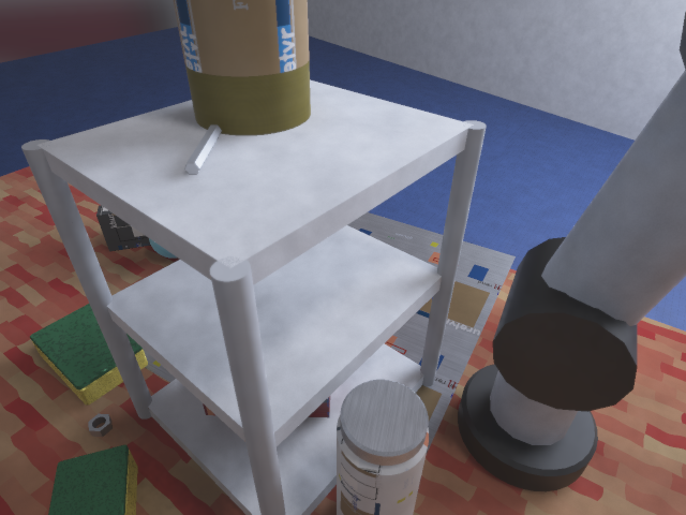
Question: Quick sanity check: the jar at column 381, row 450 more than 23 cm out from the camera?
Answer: Yes.

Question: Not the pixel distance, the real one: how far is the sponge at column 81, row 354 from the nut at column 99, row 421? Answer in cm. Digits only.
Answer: 7.8

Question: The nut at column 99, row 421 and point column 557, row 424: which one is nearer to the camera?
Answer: point column 557, row 424

